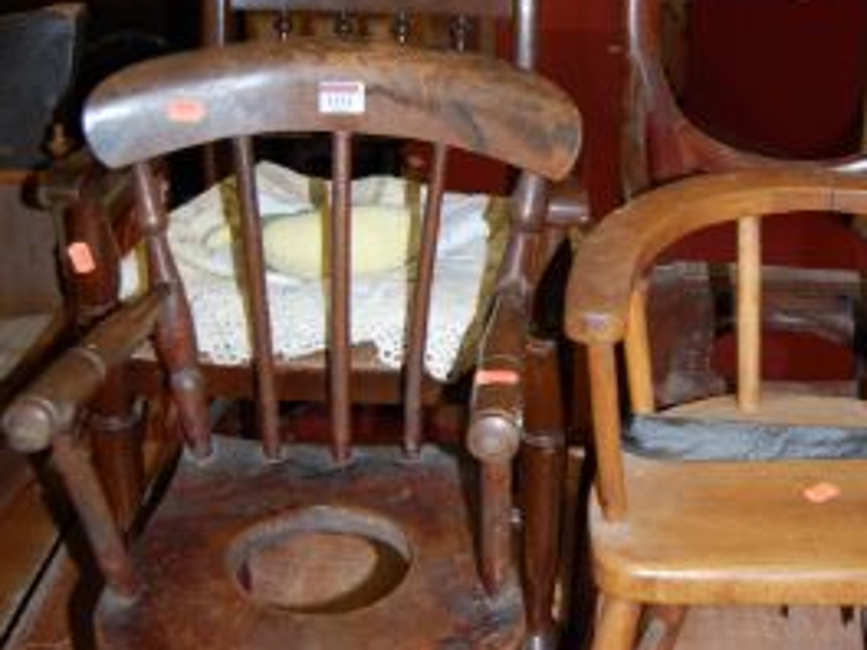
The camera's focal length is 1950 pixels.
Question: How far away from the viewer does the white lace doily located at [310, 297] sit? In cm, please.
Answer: The depth is 158.9 centimetres.

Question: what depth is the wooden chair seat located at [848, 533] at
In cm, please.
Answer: It's 130.4 centimetres away.

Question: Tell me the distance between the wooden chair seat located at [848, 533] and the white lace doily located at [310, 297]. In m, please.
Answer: Straight line: 0.516 metres.

